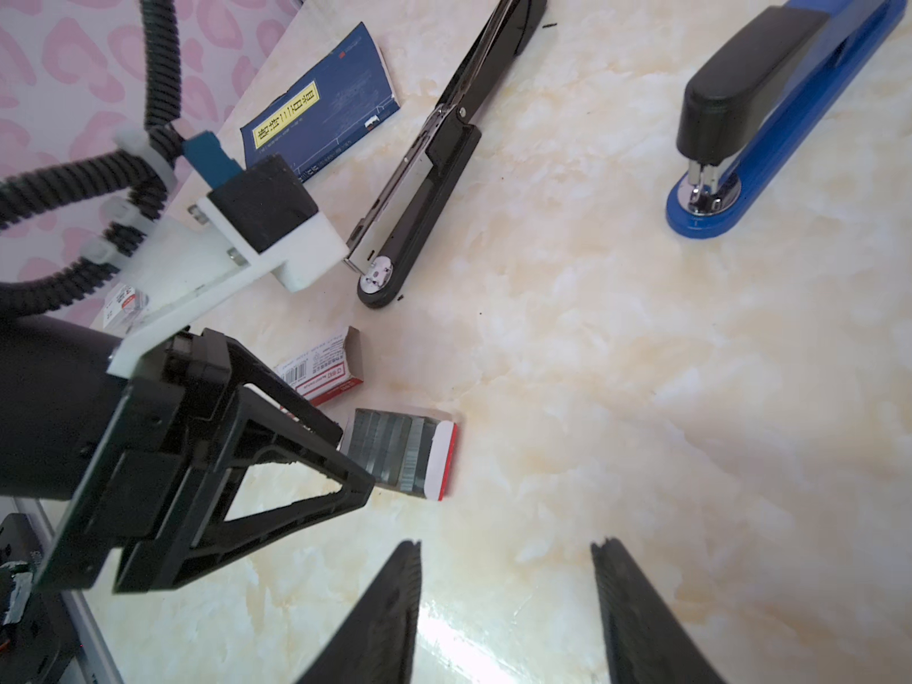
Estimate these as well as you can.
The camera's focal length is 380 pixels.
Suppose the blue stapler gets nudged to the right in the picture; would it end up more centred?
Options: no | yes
no
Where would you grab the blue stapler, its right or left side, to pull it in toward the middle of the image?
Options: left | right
left
